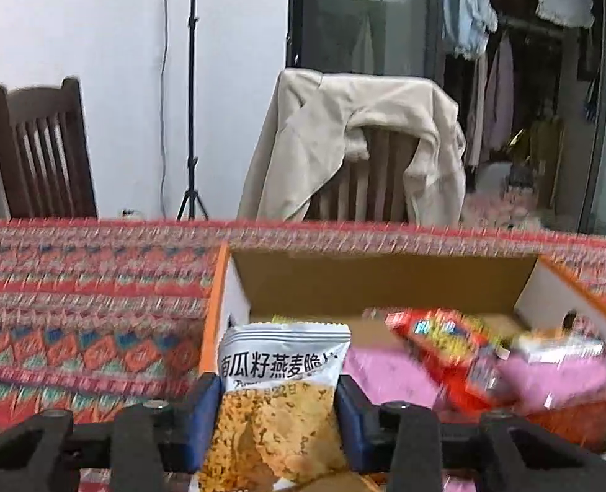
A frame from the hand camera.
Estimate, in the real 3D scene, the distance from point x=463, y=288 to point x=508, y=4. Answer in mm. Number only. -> 3101
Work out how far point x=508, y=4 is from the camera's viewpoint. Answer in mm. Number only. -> 2684
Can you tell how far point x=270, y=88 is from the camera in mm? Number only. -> 1835
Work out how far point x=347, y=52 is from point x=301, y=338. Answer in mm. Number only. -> 2021
